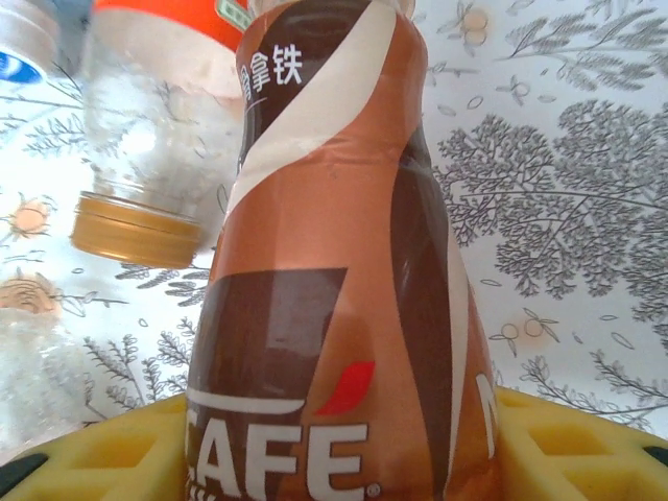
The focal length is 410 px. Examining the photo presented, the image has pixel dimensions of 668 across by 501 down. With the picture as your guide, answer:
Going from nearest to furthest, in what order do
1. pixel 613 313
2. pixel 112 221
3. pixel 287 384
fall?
pixel 287 384 → pixel 112 221 → pixel 613 313

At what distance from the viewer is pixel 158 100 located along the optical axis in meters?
0.13

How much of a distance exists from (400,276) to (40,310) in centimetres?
16.8

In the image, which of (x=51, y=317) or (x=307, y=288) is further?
(x=51, y=317)

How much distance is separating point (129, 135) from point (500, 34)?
153 mm

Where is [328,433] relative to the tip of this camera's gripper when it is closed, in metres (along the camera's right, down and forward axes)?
(-0.002, -0.010, -0.037)

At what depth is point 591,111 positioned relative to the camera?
0.17 metres

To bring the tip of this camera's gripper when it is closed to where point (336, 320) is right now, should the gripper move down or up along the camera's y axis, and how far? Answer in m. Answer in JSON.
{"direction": "up", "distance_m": 0.025}

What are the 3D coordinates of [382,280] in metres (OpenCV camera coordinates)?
(0.007, 0.005, 0.062)

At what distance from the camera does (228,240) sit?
71mm

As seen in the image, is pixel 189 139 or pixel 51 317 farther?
pixel 51 317

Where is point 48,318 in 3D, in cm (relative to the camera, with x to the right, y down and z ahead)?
(-11.8, 2.8, 16.5)

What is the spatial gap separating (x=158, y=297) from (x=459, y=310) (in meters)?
0.13

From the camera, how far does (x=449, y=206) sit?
0.16 metres

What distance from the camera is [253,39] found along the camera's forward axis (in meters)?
0.08

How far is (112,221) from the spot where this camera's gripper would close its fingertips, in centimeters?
9.0

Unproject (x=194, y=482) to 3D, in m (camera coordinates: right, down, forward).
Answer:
(-0.022, 0.036, 0.063)

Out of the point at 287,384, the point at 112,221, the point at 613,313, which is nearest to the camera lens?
the point at 287,384

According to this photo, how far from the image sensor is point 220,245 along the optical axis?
74mm

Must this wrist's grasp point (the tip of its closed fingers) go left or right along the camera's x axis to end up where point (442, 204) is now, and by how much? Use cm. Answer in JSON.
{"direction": "right", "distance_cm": 1.8}

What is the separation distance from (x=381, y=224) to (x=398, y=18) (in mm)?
44

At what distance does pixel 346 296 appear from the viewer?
2.38 inches

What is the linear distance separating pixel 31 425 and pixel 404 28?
19.3cm

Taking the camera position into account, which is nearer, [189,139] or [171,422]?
[171,422]

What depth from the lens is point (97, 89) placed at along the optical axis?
0.13 m

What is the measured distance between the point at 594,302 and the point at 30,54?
8.94 inches

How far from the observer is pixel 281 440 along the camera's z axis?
0.06 metres
